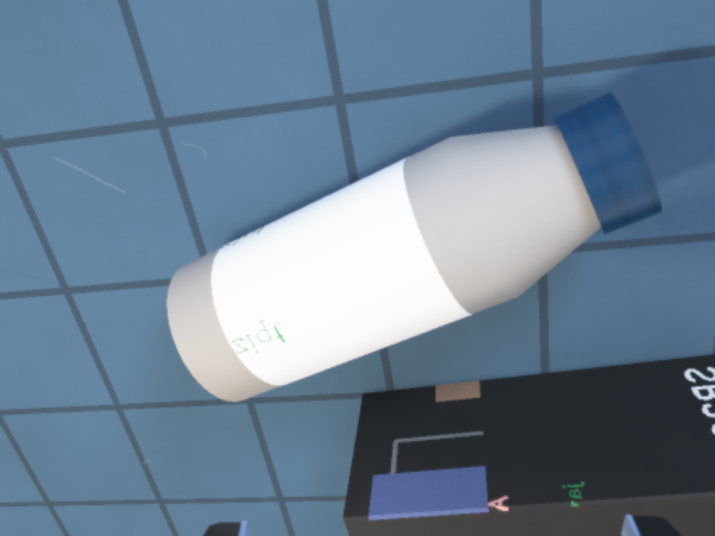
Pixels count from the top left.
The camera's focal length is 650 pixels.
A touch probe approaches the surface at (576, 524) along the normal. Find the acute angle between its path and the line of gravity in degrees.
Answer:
0
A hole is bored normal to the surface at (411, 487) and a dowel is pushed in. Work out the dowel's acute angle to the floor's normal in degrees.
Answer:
90
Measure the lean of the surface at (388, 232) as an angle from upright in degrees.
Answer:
51
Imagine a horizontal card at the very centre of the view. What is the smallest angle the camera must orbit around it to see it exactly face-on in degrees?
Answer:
31
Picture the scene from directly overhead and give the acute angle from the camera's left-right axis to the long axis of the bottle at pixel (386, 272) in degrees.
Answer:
29
